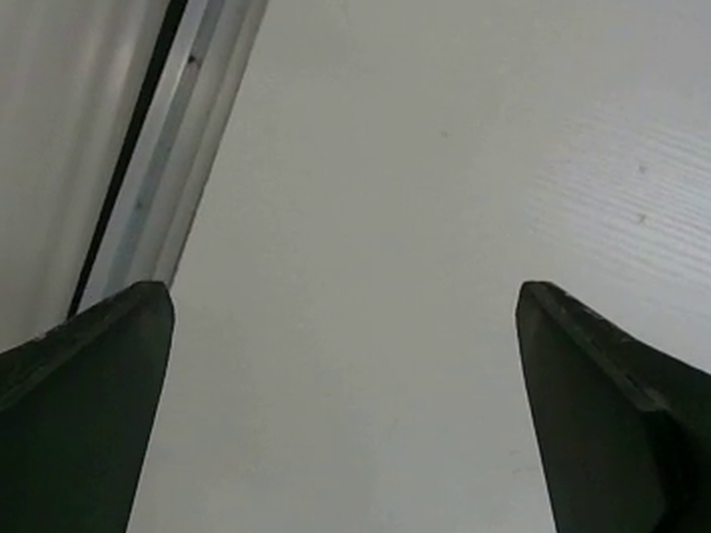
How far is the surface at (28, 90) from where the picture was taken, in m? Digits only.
0.38
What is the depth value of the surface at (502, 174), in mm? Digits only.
378
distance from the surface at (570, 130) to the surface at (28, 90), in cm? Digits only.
27
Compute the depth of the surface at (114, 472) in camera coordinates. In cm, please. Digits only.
12
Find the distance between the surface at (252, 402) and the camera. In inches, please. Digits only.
15
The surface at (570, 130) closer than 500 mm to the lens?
yes
